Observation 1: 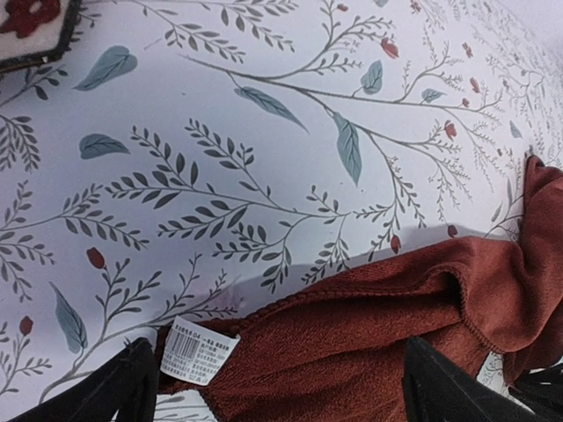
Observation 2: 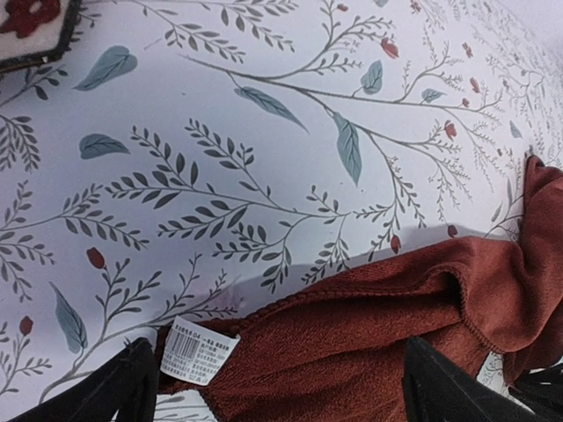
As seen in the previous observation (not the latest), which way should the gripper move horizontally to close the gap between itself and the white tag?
left
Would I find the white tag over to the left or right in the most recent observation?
left
